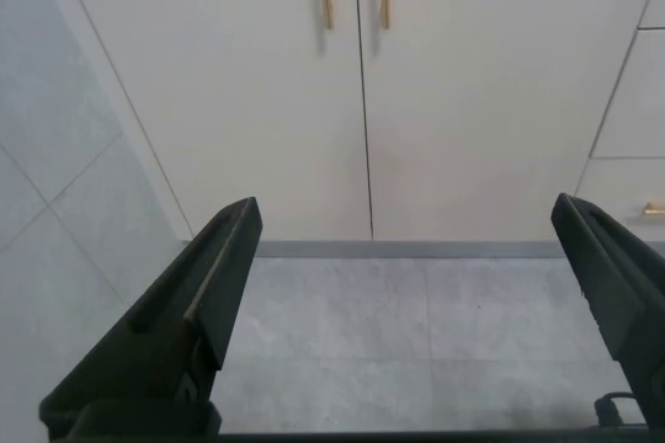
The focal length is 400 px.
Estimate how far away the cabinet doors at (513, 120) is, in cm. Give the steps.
Real size ≈ 42.1 cm
Opposite edges: (367, 120), (601, 120)
Size in the image = 601 − 367 = 234 px
Depth = focal length × real size ÷ size in the image = 400 × 42.1 ÷ 234 = 72.0 cm
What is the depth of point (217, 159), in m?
0.788
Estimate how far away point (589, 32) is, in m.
0.611
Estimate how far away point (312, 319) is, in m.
0.932
